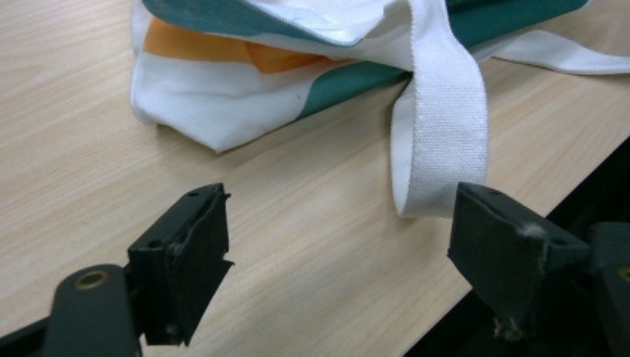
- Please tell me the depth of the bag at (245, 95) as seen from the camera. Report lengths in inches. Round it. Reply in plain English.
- The depth is 7in.
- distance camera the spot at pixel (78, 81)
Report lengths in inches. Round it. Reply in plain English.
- Approximately 8in.
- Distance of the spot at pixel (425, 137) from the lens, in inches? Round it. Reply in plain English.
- It's roughly 4in from the lens.
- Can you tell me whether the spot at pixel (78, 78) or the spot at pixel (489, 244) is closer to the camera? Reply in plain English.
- The spot at pixel (489, 244) sits closer.
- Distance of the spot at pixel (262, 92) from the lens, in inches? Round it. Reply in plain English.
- 7in from the camera.
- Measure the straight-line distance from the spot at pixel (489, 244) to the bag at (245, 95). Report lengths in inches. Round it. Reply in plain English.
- I get 5in.
